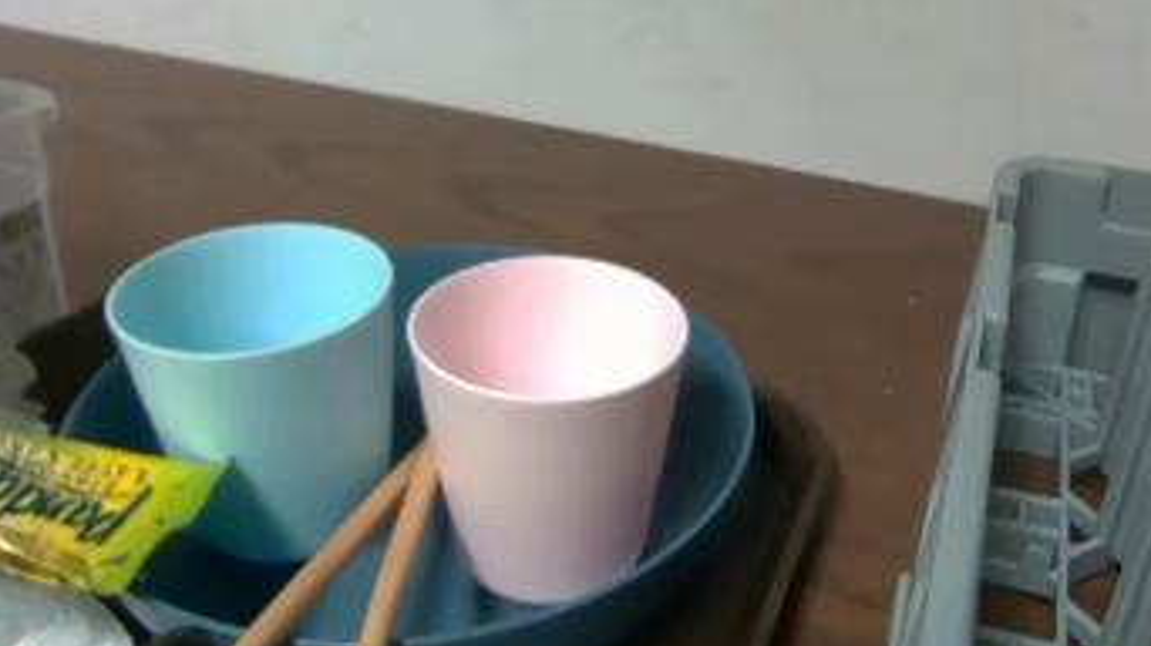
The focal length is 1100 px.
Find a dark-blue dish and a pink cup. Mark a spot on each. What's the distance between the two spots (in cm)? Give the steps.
Dark-blue dish: pixel (482, 644), depth ≈ 26.6 cm
Pink cup: pixel (550, 331), depth ≈ 32.7 cm
Gap across the image ≈ 7.6 cm
Depth gap = 32.7 - 26.6 = 6.1 cm
Straight-line distance = √(gap across the image² + depth gap²) = √(7.6² + 6.1²) = 9.7 cm
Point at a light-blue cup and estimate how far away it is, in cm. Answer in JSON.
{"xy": [250, 314], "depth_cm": 33.2}
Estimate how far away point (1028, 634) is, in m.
0.320
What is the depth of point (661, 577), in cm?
29.9
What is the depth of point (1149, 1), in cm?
52.8
